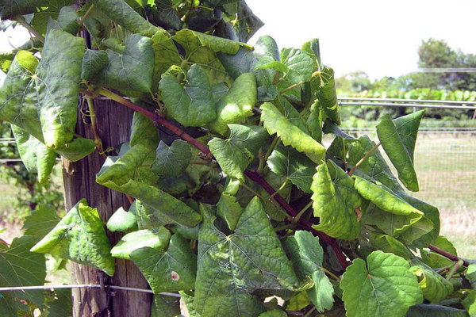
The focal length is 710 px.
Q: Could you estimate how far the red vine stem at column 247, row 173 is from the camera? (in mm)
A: 1061
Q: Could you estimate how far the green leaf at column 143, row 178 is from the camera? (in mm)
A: 1072
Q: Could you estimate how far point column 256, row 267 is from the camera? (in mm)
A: 989
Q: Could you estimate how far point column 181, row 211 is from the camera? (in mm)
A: 1014
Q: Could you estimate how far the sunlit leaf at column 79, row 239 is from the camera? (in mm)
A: 1116
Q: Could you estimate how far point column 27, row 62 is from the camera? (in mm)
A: 1006
